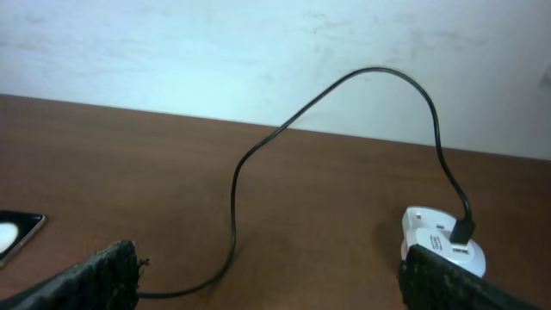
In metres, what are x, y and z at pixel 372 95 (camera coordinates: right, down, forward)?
(0.170, -0.101, 0.477)

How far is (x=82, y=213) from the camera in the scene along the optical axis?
1.225 ft

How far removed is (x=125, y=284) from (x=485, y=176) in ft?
1.73

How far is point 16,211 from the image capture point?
37.4cm

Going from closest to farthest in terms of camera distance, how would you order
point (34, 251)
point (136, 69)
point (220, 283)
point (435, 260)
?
1. point (435, 260)
2. point (220, 283)
3. point (34, 251)
4. point (136, 69)

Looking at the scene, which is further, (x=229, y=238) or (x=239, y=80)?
(x=239, y=80)

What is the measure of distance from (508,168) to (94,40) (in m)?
0.77

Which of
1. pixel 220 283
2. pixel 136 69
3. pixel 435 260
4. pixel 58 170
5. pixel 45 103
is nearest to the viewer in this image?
pixel 435 260

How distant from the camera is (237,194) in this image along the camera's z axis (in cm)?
40.6

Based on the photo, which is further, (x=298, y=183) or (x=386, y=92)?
(x=386, y=92)

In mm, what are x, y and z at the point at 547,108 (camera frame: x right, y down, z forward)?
(429, -72, 433)

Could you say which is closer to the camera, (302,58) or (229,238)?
(229,238)

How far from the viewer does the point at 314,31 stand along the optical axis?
43.6 centimetres

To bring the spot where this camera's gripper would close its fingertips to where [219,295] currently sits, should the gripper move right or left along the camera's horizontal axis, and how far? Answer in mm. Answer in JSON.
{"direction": "left", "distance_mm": 56}

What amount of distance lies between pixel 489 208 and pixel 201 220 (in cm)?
39.9

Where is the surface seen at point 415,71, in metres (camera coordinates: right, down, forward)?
(0.226, -0.132, 0.441)

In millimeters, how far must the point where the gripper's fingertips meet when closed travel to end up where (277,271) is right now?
237

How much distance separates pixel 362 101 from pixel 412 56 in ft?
0.33

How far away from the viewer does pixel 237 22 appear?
452mm

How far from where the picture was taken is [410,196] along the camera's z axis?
1.328 feet

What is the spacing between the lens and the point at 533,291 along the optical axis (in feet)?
0.97

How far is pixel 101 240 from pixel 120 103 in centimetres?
35.4

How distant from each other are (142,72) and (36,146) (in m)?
0.23

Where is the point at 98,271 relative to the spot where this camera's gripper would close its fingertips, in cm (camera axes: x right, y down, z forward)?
(-4.7, -0.3, -2.1)

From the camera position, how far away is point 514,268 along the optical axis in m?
0.32

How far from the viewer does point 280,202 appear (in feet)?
1.29

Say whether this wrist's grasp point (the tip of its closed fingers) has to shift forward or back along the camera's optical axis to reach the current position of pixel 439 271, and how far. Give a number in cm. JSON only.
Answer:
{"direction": "back", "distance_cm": 2.0}
